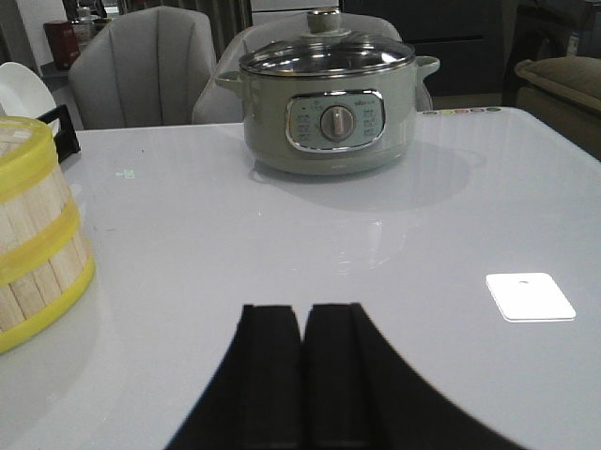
Nearer to camera: the point at x=362, y=214, or the point at x=14, y=420? Answer: point at x=14, y=420
How far away does the point at x=58, y=380 sit from the point where this was shot, in m? No need to be exact. Just the number. Answer: 0.34
How far back from the lens is the point at x=267, y=217, in m? No need to be exact. Just the number. Answer: 0.53
The point at x=534, y=331 and the point at x=341, y=403: which is further from the camera? Answer: point at x=534, y=331
Along the viewing direction, how far away is the point at x=599, y=109, in m? No need to be exact. Just the number. Answer: 1.20
How far are the point at x=599, y=109 and the point at x=362, y=214 from each other, in m? No need to be exact. Just the number. Answer: 1.01
